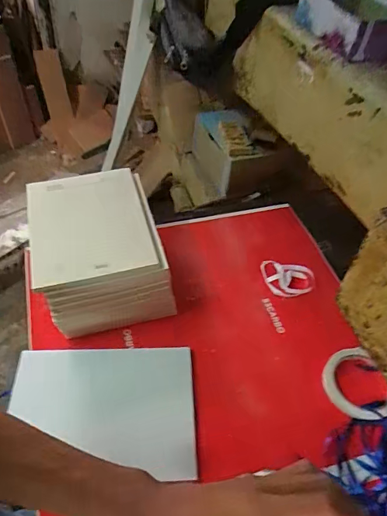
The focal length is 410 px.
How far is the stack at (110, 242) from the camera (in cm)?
63.9
